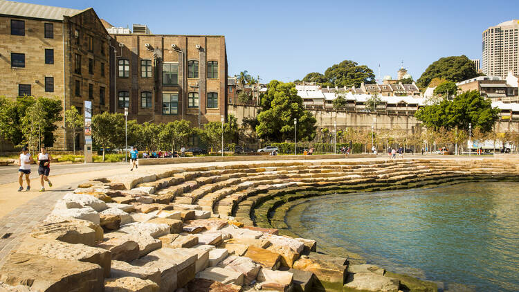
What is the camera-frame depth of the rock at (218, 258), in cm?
588.7
